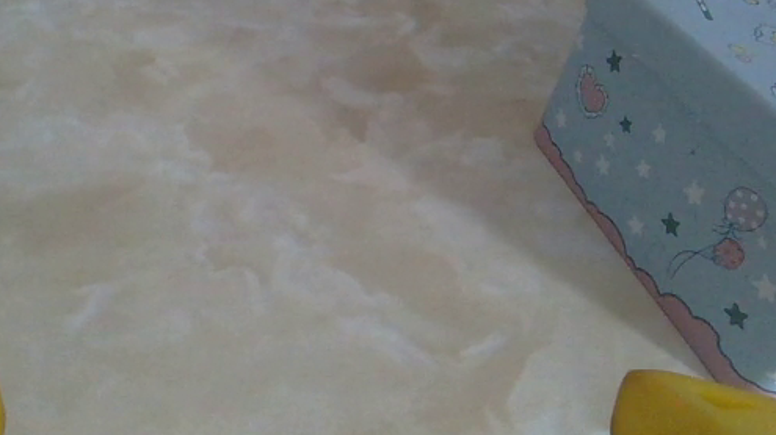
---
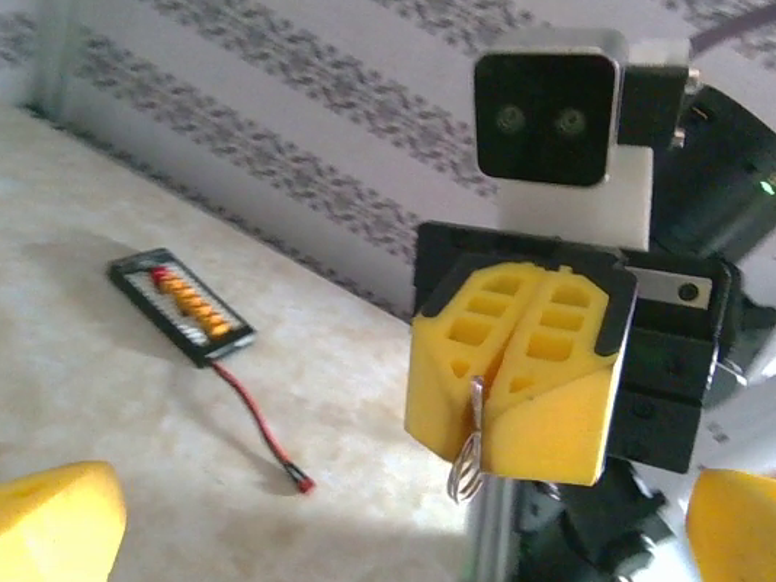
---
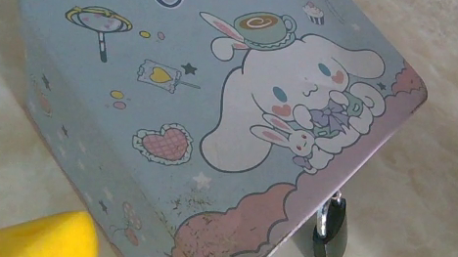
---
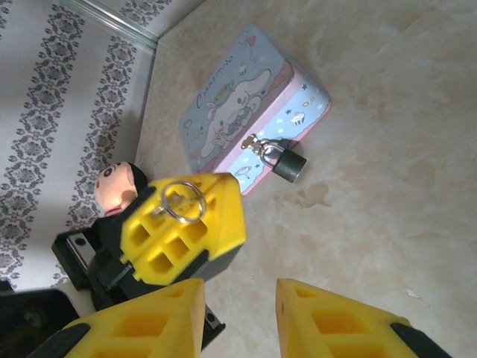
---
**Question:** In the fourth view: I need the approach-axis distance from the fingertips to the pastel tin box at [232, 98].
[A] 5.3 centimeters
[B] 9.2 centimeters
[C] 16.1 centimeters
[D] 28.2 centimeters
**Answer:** [D] 28.2 centimeters

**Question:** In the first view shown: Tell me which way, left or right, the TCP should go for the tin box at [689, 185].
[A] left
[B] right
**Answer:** [B] right

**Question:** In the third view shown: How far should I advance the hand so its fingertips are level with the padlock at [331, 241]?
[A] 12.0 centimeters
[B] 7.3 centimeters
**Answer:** [B] 7.3 centimeters

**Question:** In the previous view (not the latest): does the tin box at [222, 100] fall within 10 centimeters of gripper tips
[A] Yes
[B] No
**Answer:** [A] Yes

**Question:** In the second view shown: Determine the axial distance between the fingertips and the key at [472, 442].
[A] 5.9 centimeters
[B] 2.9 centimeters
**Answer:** [B] 2.9 centimeters

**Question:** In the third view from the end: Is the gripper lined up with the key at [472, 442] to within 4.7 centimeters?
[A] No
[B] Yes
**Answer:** [B] Yes

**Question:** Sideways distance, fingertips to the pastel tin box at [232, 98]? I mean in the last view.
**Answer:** Left 0.7 centimeters.

